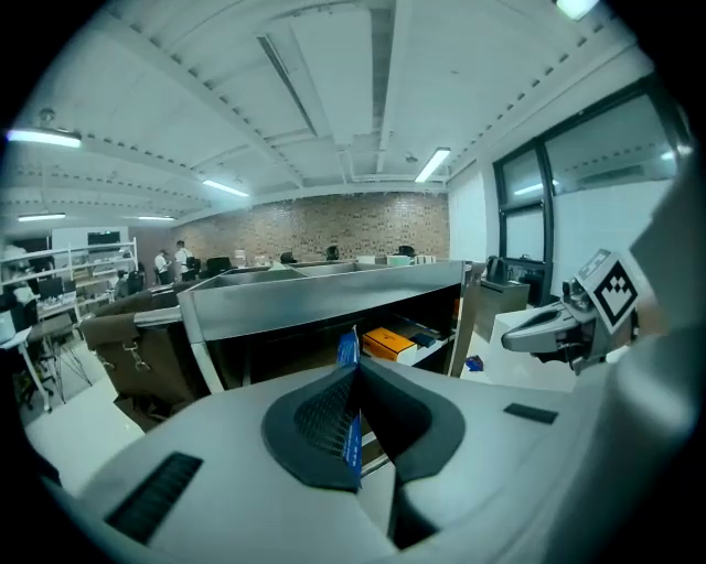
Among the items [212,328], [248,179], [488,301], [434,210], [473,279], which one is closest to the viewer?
[212,328]

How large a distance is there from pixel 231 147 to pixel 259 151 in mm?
502

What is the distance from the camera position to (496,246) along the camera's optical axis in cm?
233.9

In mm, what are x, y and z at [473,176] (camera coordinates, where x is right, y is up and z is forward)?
(2182, 1902, 2359)

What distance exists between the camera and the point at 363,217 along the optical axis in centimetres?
352.0

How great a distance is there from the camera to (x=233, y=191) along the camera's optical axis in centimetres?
256.4

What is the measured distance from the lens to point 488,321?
1.695m

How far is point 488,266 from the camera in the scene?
1.890 metres

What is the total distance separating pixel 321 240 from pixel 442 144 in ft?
9.714

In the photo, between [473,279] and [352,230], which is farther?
[352,230]

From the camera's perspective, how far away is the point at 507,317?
114.3 cm

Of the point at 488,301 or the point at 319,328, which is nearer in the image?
the point at 319,328

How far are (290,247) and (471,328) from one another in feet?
11.876

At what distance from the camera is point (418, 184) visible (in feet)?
10.859

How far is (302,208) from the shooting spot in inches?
136.99

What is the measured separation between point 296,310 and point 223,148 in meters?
3.121

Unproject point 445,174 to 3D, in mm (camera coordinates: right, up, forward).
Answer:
(2011, 2356, 3052)
